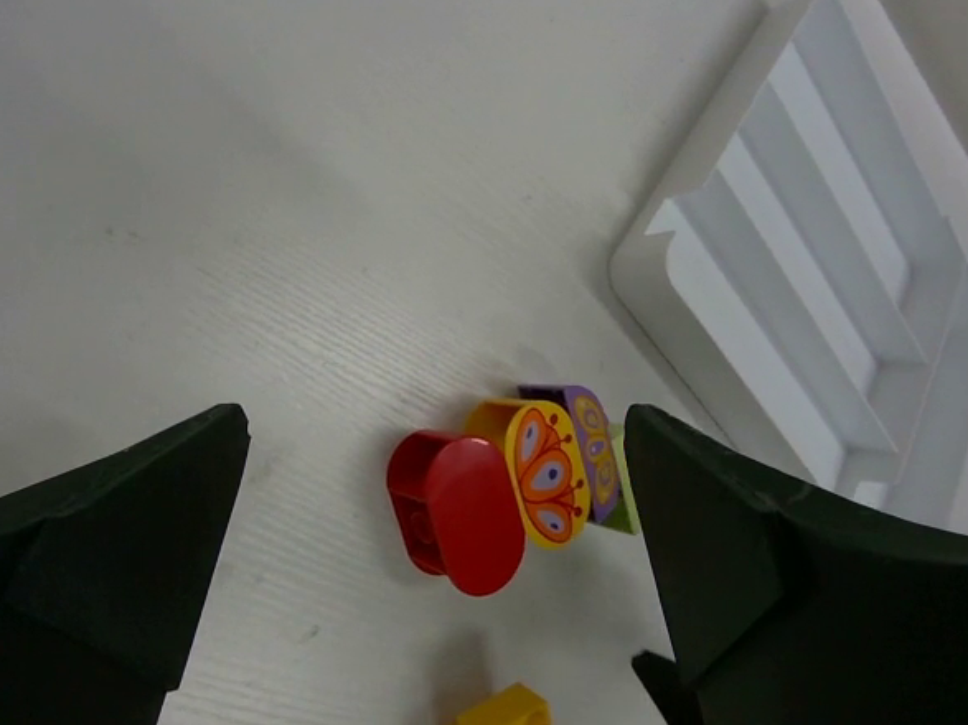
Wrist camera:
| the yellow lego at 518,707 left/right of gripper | Right |
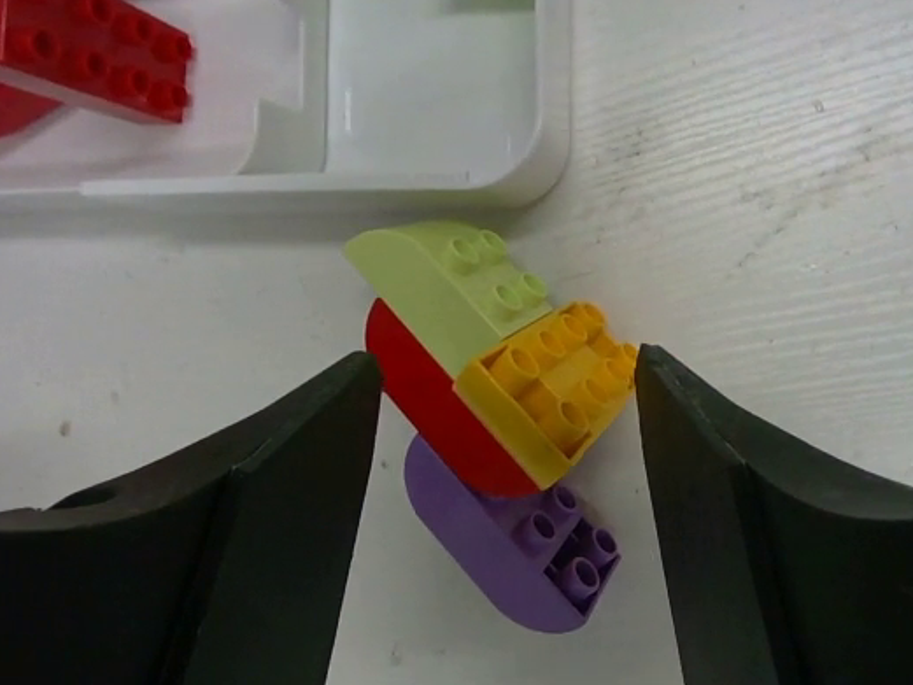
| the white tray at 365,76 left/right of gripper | Left |
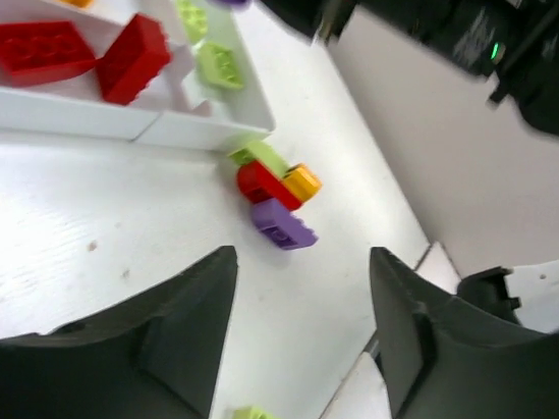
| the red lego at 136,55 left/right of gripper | Left |
